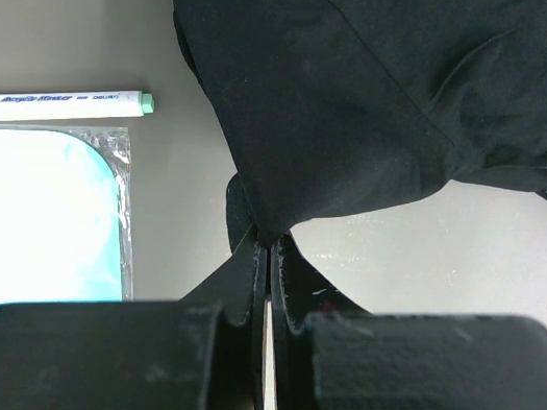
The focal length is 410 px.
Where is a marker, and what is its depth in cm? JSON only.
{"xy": [114, 103], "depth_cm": 21.1}
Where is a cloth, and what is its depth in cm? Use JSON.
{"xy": [373, 65], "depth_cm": 24.2}
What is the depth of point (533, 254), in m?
0.314
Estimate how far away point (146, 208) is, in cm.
24.2
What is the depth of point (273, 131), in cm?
22.6
